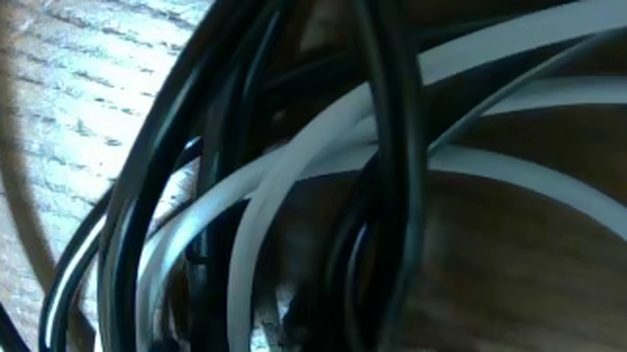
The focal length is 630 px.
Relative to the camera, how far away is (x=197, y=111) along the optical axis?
0.077 meters

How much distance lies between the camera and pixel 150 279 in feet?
0.289

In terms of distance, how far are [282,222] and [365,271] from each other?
1.3 cm

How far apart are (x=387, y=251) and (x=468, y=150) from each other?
0.61 inches

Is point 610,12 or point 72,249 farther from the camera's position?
point 72,249

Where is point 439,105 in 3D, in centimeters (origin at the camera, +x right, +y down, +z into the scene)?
(1.4, -0.8, 7.6)

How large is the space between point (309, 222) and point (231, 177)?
0.014 metres

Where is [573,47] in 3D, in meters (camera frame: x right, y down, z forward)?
(0.027, -0.014, 0.072)

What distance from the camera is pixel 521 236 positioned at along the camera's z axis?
0.274ft

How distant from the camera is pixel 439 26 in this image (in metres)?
0.074

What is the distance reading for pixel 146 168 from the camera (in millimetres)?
79

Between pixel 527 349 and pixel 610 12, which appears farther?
pixel 527 349

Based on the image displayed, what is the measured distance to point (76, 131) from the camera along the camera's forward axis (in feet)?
0.276

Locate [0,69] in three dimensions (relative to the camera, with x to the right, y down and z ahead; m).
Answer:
(-0.043, -0.015, 0.081)

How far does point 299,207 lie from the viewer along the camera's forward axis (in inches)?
3.46

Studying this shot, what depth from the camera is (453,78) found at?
0.075m

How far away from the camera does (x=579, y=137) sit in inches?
3.07

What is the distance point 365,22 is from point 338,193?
2.6 cm

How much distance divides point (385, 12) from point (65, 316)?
6.7 centimetres

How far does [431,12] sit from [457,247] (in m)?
0.031
